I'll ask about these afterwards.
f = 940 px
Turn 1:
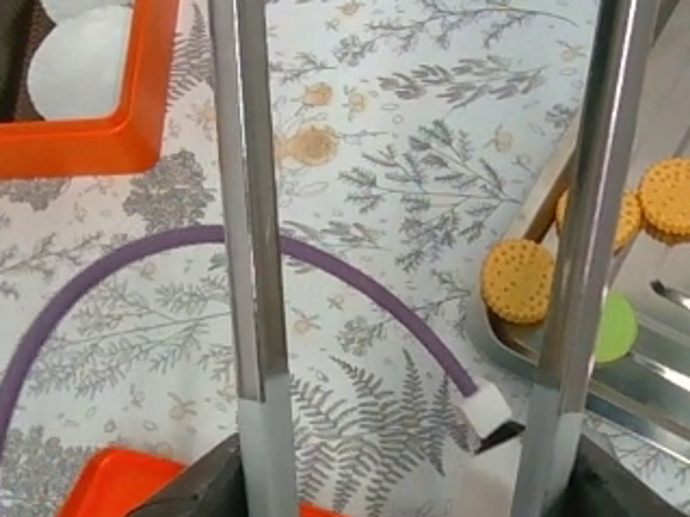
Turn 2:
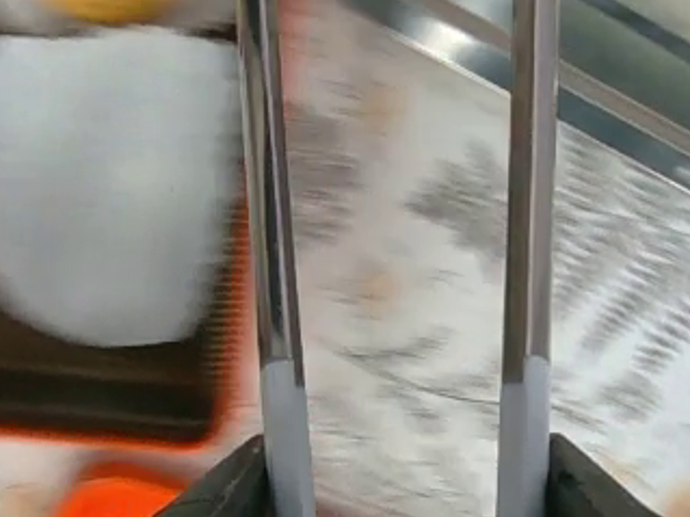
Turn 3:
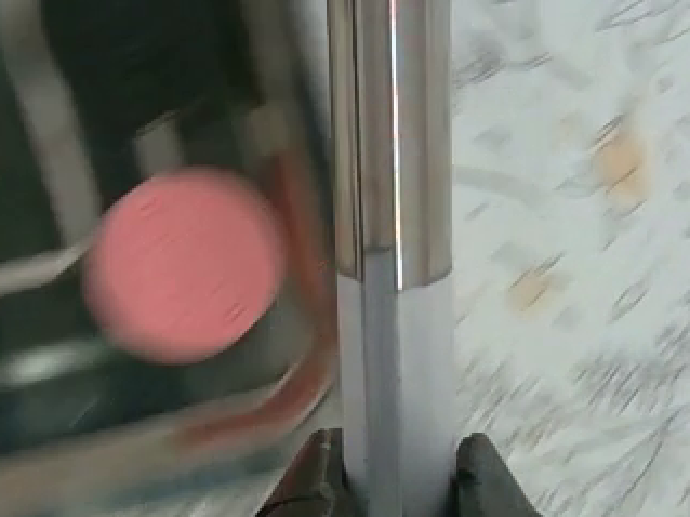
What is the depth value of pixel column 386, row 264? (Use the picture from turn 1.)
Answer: I'd estimate 57.2 cm.
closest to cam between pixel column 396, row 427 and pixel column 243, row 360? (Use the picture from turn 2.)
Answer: Pixel column 243, row 360 is nearer the lens.
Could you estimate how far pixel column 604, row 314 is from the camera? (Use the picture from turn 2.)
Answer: The camera is 31.8 cm from pixel column 604, row 314.
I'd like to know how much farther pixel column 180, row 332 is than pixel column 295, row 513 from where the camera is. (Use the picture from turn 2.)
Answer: Around 16.8 cm, I think.
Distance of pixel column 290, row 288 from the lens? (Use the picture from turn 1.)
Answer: Depth: 57.6 cm.
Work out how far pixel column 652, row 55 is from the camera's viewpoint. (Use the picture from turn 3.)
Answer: Estimated at 25.0 cm.
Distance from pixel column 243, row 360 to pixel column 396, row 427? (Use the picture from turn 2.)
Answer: About 7.5 cm.
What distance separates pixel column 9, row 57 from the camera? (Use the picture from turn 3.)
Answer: It's about 23.4 cm away.
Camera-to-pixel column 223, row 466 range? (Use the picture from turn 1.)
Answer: The camera is 12.6 cm from pixel column 223, row 466.
